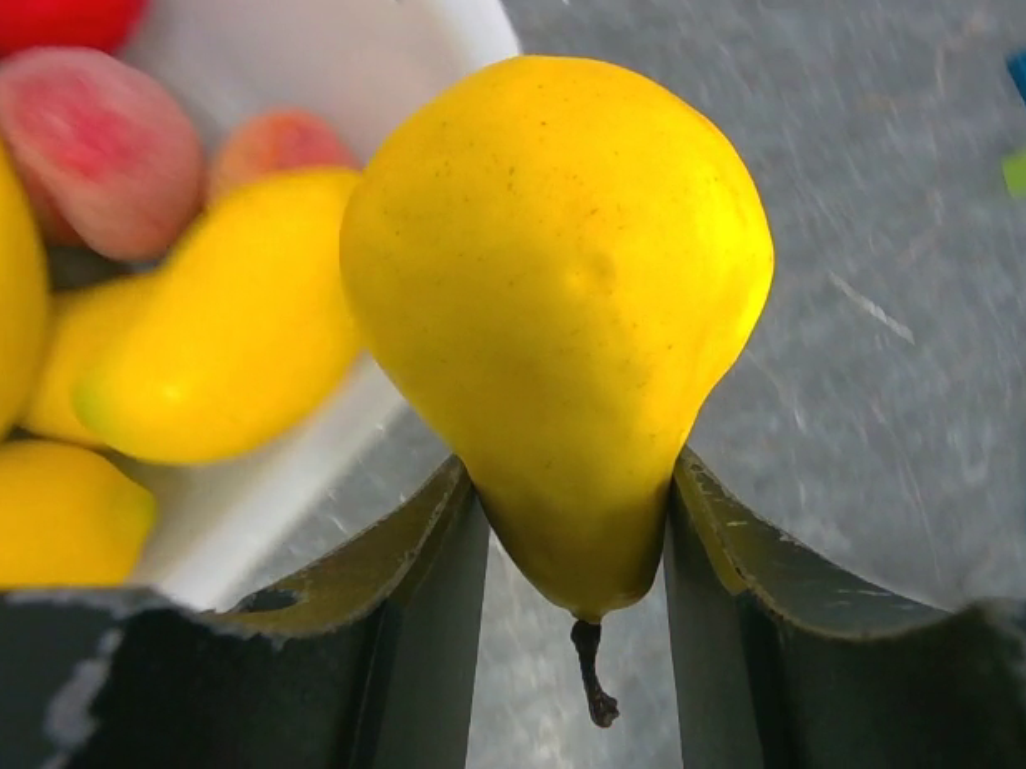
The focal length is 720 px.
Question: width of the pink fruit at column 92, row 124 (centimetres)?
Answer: 5.8cm.

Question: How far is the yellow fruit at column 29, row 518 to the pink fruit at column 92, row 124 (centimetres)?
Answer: 12.8cm.

